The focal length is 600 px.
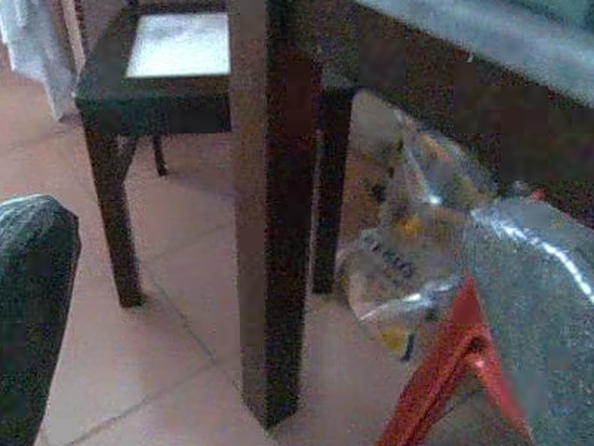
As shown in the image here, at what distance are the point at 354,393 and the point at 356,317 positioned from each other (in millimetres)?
136

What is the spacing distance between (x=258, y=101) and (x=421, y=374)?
0.34 m

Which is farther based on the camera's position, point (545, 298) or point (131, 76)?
point (131, 76)

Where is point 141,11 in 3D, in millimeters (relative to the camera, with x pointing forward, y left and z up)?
(973, 259, 353)

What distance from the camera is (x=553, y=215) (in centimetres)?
8.8

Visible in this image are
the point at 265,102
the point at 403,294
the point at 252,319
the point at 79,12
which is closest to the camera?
the point at 265,102

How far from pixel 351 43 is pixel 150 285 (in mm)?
755

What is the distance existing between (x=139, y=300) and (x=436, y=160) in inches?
21.30

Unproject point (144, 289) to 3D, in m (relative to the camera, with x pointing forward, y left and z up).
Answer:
(1.044, 0.267, -0.116)

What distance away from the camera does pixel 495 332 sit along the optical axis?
0.10 m

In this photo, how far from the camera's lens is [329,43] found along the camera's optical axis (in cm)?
41.1

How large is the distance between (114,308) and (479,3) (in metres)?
0.87

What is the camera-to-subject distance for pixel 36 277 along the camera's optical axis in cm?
8.1

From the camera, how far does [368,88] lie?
0.39 metres

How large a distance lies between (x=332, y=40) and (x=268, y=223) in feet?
0.77

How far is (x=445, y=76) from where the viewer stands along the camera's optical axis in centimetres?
33.6

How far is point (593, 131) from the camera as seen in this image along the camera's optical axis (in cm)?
27.9

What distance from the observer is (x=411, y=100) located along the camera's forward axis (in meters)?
0.36

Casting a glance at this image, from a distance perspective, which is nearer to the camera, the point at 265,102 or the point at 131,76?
the point at 265,102

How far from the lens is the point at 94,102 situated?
786 mm

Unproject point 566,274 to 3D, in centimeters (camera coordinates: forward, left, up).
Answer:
(7.5, -3.3, -0.6)

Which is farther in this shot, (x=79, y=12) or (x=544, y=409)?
(x=79, y=12)

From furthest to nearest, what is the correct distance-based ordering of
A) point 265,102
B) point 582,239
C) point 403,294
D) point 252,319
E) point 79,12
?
point 79,12, point 403,294, point 252,319, point 265,102, point 582,239
